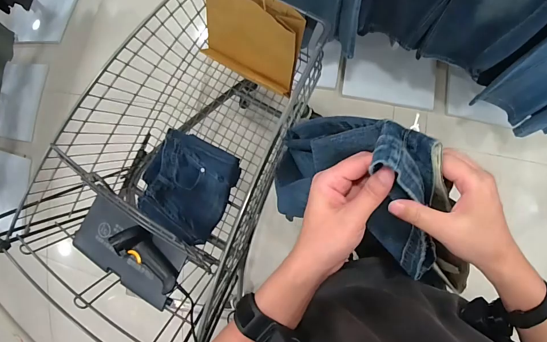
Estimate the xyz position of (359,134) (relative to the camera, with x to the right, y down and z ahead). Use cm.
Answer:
(8.1, -3.4, 32.3)

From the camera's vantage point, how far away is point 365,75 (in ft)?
4.74

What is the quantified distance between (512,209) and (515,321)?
1.35m

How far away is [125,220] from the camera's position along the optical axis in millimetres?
725

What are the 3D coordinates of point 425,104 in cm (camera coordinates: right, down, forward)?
(63.4, -28.4, 136.2)

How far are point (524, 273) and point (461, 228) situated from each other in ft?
0.28

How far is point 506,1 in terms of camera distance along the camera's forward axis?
62.9 centimetres

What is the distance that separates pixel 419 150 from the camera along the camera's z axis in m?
0.29

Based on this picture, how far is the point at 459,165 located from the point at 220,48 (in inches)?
29.48

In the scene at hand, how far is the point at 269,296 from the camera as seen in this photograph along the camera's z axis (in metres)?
0.33

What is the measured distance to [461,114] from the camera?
1376 millimetres

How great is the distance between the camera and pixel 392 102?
137.4 cm

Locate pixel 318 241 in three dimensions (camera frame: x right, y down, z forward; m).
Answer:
(0.038, 0.061, 0.301)

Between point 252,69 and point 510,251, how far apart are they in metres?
0.74

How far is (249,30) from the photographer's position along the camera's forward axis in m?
0.73

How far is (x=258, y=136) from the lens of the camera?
95.7 centimetres
